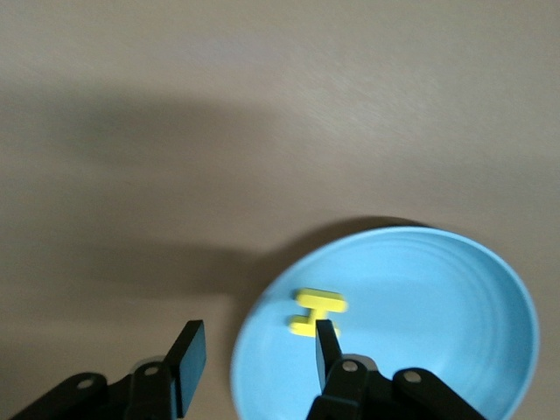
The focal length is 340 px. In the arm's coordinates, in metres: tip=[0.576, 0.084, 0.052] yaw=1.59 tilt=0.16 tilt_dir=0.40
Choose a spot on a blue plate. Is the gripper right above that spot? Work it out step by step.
Blue plate: pixel (437, 306)
Where the gripper would land: (259, 298)
Gap right in the image ~ 0.121 m
Gap up in the image ~ -0.023 m
Image right, in the arm's axes = (cos(yaw), sin(yaw)) = (cos(1.59), sin(1.59)) = (-0.019, 1.000)
Image up, in the arm's axes = (-sin(yaw), cos(yaw)) = (-1.000, -0.019)
Move = gap right * image right + gap up * image up = 0.121 * (-0.019, 1.000) + (-0.023) * (-1.000, -0.019) = (0.021, 0.121) m
Goal = tip + move = (0.576, 0.084) + (0.021, 0.121) = (0.597, 0.205) m
Distance to move = sqrt(0.021**2 + 0.121**2) = 0.123 m
Lined up (within 0.02 m)? 0.123 >= 0.02, so no
